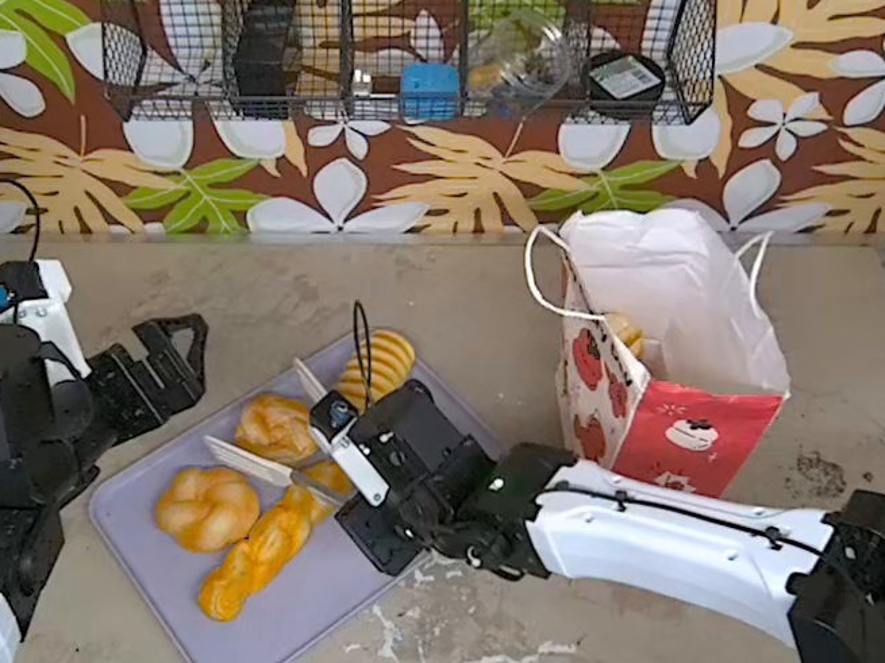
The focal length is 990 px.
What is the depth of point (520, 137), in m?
1.17
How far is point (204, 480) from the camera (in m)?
0.98
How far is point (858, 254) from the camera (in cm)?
124.8
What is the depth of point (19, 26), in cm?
105.0
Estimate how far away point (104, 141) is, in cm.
117.6
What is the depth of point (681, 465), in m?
0.85
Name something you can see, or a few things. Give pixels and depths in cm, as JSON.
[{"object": "round braided bun", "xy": [204, 509], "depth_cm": 96.0}, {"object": "black box in basket", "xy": [264, 46], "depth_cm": 102.8}, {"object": "clear glass bowl", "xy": [524, 61], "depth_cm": 97.8}, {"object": "blue box in basket", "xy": [427, 91], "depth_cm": 96.9}, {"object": "black wire basket", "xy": [231, 12], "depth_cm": 99.4}, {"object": "black round container", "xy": [627, 80], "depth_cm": 97.4}]
